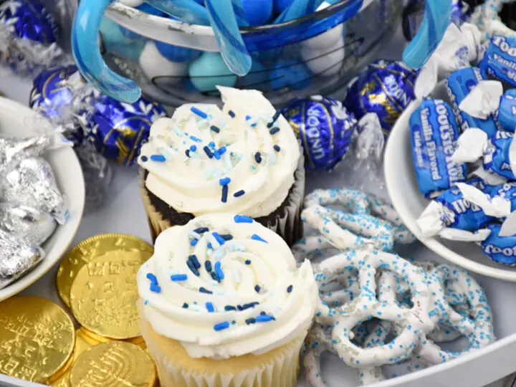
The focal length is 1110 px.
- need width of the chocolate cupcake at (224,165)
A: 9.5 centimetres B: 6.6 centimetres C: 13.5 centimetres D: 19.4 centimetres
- B
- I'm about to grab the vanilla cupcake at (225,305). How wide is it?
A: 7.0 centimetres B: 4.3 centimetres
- A
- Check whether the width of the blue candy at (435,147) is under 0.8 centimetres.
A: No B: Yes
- A
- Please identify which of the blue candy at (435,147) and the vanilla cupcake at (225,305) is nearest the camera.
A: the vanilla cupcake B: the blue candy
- A
